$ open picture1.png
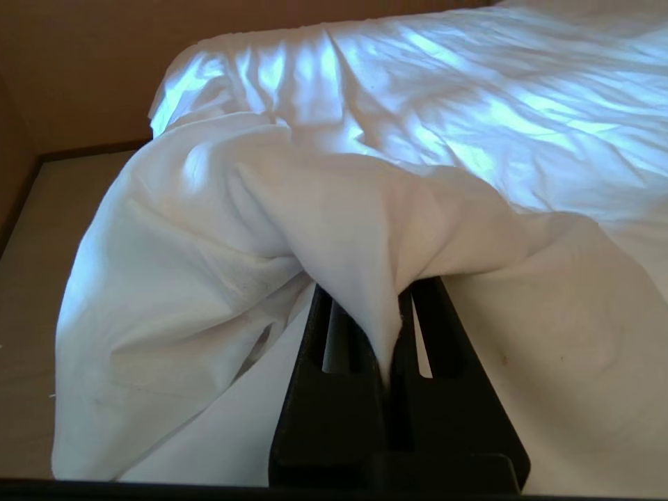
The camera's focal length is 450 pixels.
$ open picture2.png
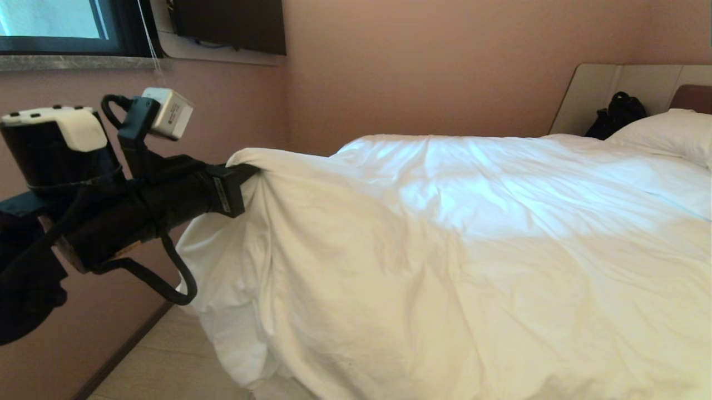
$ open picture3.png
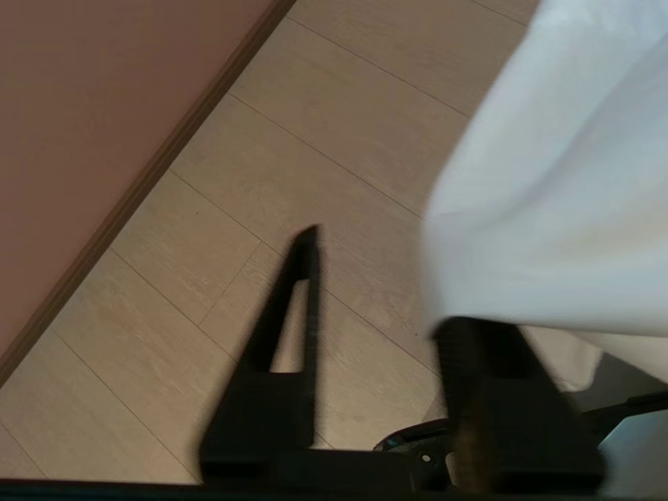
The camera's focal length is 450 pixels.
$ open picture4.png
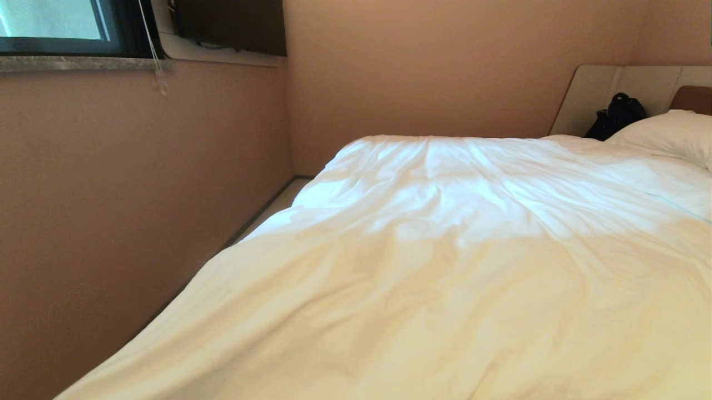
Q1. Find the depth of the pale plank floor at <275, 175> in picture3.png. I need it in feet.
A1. I'd say 2.9 ft.

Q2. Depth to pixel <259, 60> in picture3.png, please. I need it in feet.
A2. It's about 3.0 ft away.

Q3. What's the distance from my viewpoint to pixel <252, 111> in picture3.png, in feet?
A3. I'd say 3.0 ft.

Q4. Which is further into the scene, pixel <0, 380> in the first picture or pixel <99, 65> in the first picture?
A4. My answer is pixel <99, 65> in the first picture.

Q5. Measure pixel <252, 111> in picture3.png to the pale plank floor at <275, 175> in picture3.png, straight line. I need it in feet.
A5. About 0.5 ft apart.

